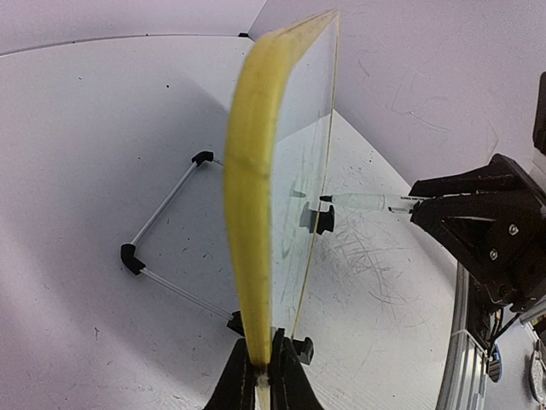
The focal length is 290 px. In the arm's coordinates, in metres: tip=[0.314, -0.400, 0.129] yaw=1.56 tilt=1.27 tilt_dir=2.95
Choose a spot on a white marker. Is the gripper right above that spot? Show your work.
White marker: pixel (397, 204)
Spot straight below the gripper: (180, 381)
Gap right in the image ≈ 0.066 m
Gap up in the image ≈ 0.075 m
Image right, in the arm's axes = (cos(yaw), sin(yaw)) = (cos(1.56), sin(1.56)) = (0.011, 1.000)
Image up, in the arm's axes = (-sin(yaw), cos(yaw)) = (-1.000, 0.011)
Move = gap right × image right + gap up × image up = 0.066 × (0.011, 1.000) + 0.075 × (-1.000, 0.011) = (-0.074, 0.067) m
New position = tip + move = (0.314, -0.400) + (-0.074, 0.067) = (0.240, -0.333) m
Length of the move = √((-0.074)² + 0.067²) = 0.100 m
Lined up (within 0.02 m)? 0.100 ≥ 0.02, so no
